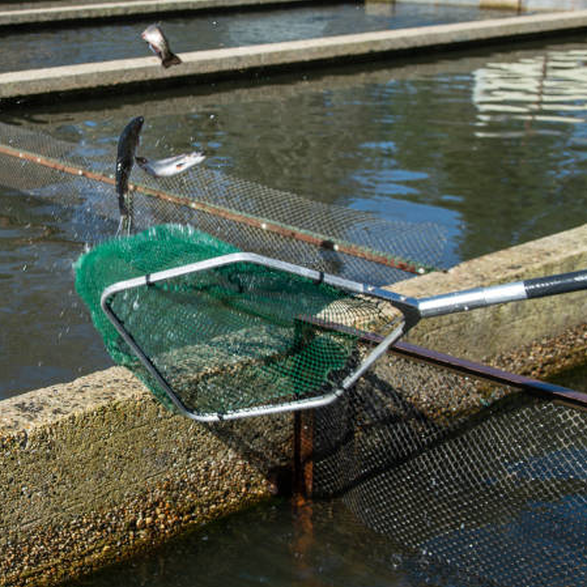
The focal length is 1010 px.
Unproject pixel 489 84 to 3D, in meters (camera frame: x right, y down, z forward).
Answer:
(2.75, -2.94, 14.13)

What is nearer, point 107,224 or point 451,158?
point 107,224

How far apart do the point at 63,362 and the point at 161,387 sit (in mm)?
2000

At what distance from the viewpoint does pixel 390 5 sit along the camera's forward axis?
25119 millimetres

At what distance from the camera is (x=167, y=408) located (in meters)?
4.07

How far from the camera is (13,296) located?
6340mm

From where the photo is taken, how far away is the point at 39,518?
12.6ft

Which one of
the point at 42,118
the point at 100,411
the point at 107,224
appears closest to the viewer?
the point at 100,411

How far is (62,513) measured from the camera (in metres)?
3.90

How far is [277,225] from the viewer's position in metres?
6.65

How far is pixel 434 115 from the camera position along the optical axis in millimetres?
11973

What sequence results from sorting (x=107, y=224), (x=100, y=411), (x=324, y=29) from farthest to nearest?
(x=324, y=29)
(x=107, y=224)
(x=100, y=411)

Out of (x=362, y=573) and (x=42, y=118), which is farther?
(x=42, y=118)

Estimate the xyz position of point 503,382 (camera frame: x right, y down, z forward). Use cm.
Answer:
(79, 33, 380)

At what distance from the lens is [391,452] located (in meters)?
4.53

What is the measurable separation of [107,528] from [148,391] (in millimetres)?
591

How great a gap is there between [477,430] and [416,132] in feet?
24.0

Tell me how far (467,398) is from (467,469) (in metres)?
0.38

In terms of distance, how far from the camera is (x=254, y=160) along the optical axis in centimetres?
973

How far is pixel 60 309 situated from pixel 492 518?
3.06 metres

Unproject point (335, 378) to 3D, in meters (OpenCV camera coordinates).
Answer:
(0.16, 0.32, 3.83)

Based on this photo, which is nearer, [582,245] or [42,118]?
[582,245]

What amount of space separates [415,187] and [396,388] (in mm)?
4627
